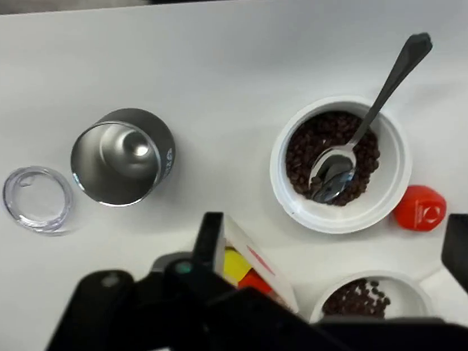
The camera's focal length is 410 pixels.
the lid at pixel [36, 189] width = 80mm
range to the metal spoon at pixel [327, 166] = 469mm
